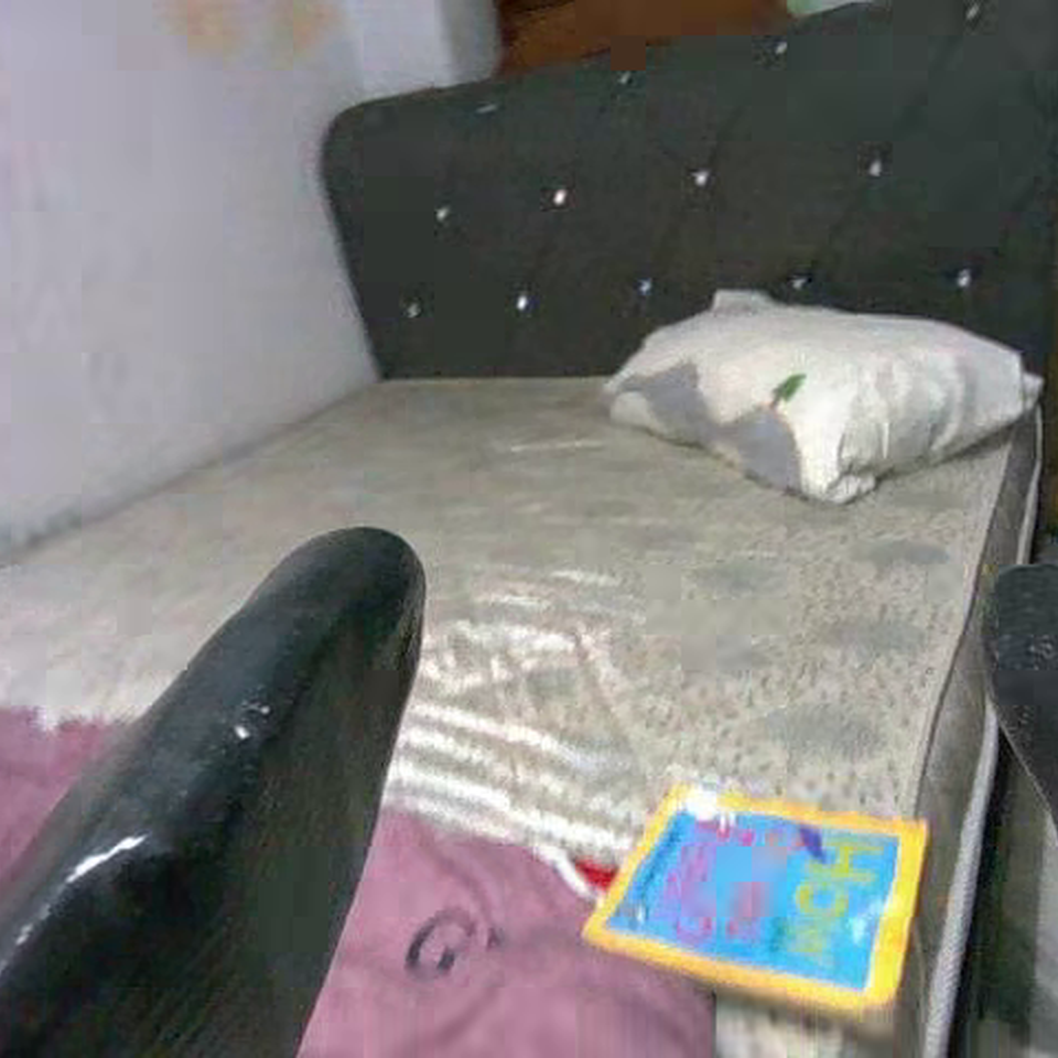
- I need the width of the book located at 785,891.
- 182 mm
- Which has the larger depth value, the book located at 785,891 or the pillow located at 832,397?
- the pillow
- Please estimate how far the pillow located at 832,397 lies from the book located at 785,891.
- 683 mm
